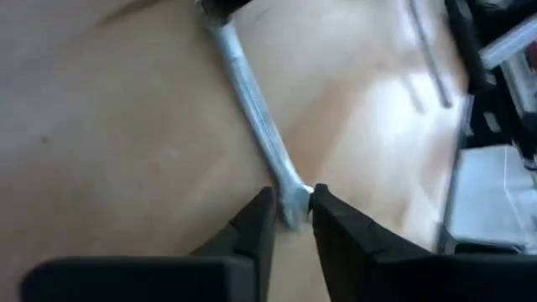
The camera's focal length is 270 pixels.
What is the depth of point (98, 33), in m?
0.089
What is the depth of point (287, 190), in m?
0.126
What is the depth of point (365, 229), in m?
0.070
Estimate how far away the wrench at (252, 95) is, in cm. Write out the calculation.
Real size: about 10.0 cm
Opposite edges: (219, 16), (304, 219)
Size in pixels = sqrt((304 - 219)^2 + (219 - 16)^2) = 220 px
Distance = focal length * real size / size in pixels = 270 * 10.0 / 220 = 12.3 cm
